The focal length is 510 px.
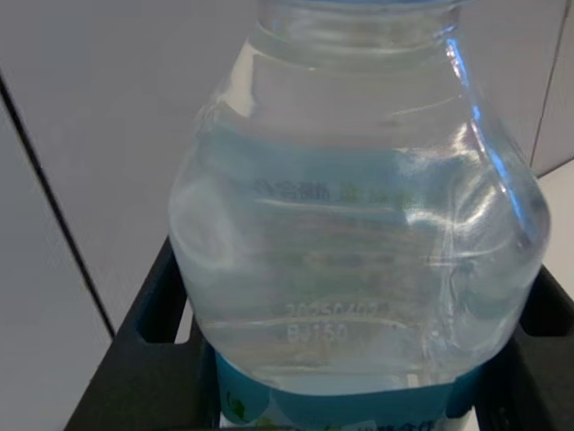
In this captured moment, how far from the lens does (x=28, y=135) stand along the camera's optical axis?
0.782 feet

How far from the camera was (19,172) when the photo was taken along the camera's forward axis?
0.245m

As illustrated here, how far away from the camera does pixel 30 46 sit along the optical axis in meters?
0.220

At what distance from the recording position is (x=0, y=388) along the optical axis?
0.301 m

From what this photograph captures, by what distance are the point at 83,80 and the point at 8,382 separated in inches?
7.36

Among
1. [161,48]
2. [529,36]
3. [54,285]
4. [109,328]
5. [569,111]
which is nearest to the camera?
[161,48]

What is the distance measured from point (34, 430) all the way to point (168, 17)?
27.1cm

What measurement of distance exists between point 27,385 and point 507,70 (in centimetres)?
41.2

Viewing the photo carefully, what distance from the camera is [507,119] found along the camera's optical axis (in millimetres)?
435

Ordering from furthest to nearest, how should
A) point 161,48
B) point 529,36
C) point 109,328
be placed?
point 529,36
point 109,328
point 161,48

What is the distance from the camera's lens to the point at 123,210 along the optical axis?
28.5 centimetres

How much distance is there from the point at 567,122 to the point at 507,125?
0.335ft

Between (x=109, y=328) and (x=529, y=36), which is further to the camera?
(x=529, y=36)

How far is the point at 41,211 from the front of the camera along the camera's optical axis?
0.854 ft

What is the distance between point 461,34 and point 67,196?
279mm

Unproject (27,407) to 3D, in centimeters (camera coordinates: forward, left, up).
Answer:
(31.9, 16.2, -12.0)

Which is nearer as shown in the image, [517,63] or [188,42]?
[188,42]

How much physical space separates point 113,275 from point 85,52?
0.133 metres

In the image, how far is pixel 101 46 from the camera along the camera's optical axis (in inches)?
9.25

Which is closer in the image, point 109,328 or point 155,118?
point 155,118

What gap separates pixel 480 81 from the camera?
1.274 feet

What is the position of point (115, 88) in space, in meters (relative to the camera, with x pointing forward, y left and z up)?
(0.248, 0.084, 0.063)

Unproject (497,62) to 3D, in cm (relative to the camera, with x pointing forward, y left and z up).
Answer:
(39.0, -16.6, 12.1)
